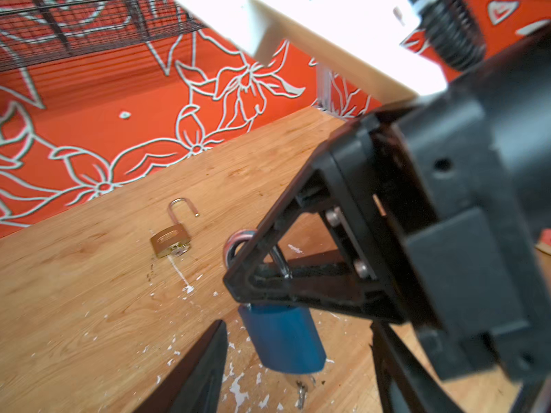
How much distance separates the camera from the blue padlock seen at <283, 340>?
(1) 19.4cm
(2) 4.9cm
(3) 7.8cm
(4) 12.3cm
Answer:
(4) 12.3cm
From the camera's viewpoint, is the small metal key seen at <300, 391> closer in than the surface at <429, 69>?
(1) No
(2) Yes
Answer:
(1) No
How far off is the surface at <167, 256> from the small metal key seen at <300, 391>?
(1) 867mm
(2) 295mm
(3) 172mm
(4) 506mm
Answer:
(2) 295mm
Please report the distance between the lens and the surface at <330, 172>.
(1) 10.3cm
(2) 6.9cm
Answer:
(2) 6.9cm
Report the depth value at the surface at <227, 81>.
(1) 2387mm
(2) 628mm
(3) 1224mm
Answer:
(2) 628mm
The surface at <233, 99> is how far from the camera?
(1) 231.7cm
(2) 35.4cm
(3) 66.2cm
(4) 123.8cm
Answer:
(3) 66.2cm
